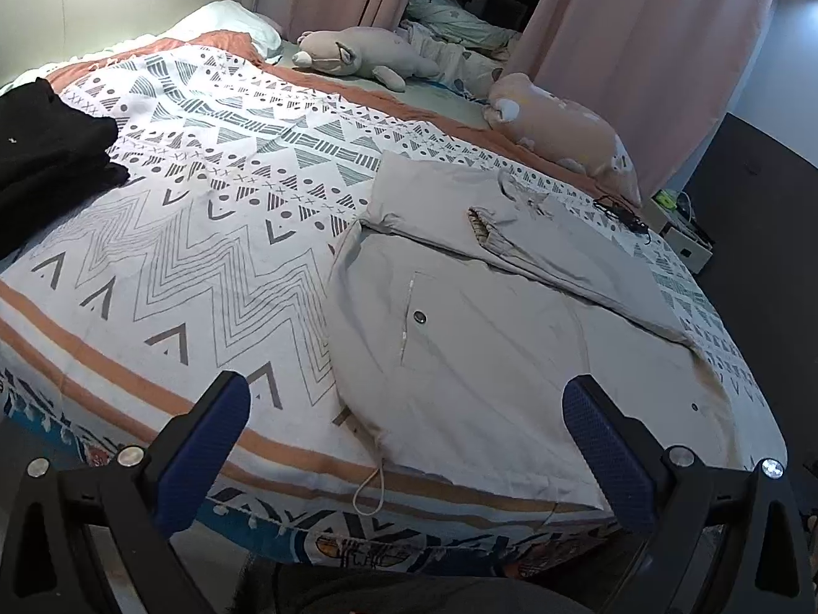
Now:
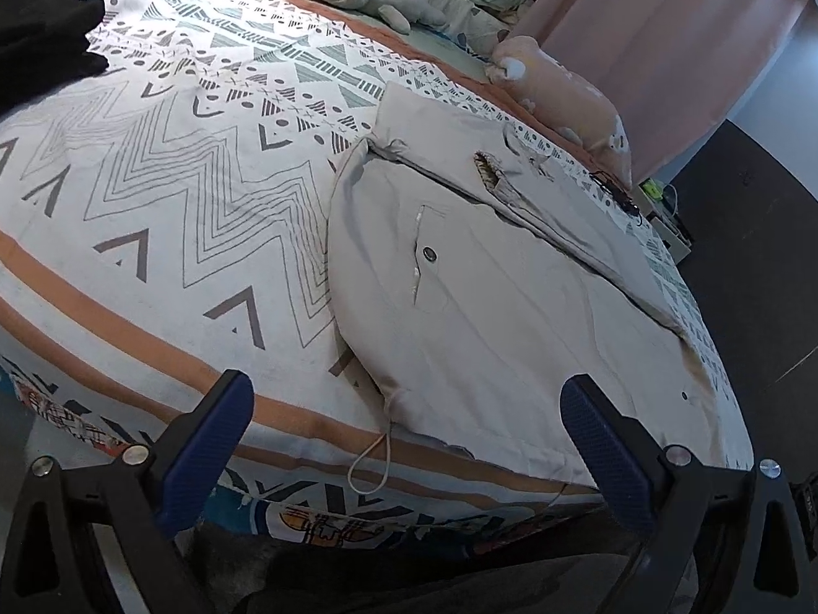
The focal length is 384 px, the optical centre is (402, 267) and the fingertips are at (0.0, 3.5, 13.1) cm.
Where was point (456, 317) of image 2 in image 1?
[440, 370]
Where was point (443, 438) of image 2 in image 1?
[421, 468]
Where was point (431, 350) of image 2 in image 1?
[417, 401]
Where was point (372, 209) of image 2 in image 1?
[366, 285]
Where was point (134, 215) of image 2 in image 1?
[172, 313]
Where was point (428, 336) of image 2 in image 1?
[415, 389]
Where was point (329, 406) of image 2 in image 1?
[334, 449]
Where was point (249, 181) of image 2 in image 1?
[261, 274]
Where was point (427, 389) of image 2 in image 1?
[411, 432]
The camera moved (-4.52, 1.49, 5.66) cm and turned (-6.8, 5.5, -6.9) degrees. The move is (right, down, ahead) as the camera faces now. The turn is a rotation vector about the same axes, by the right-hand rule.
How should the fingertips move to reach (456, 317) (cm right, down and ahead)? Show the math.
Same point in image 1: (440, 370)
Lens distortion: small
Corrected for the turn = (440, 370) rotated by (6.8, -5.5, 6.9) degrees = (393, 324)
Disparity in x = 393 - 456 = -63 px
Pixels from centre = 393 - 402 = -9 px
Depth = (focal length · move right - pixels from centre · move ahead) / disparity = (384 · (-4.52) - (-9) · 5.66) / (-63) = (-1735.68 - (-50.94)) / (-63) = -1684.74 / (-63) = 26.7 cm
Right of the camera = (x - centre x) · depth / focal length = (456 - 402) · 26.7 / 384 = 3.8 cm
Down from the camera = (y - centre y) · depth / focal length = (317 - 267) · 26.7 / 384 = 3.5 cm
From the fingertips = (right, down, depth) - fingertips = (3.8, 3.5, 26.7) - (0.0, 3.5, 13.1) = (3.8, 0.0, 13.6) cm
Between the fingers? no
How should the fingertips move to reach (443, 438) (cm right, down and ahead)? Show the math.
Same point in image 1: (421, 468)
Lens distortion: large, but it has little effect on this depth
Corrected for the turn = (421, 468) rotated by (6.8, -5.5, 6.9) degrees = (364, 412)
Disparity in x = 364 - 443 = -79 px
Pixels from centre = 364 - 402 = -38 px
Depth = (focal length · move right - pixels from centre · move ahead) / disparity = (384 · (-4.52) - (-38) · 5.66) / (-79) = (-1735.68 - (-215.08)) / (-79) = -1520.6 / (-79) = 19.2 cm
Right of the camera ≈ 2.2 cm
Down from the camera ≈ 9.2 cm
From the fingertips = (right, down, depth) - fingertips = (2.2, 9.2, 19.2) - (0.0, 3.5, 13.1) = (2.2, 5.7, 6.1) cm
Between the fingers? no
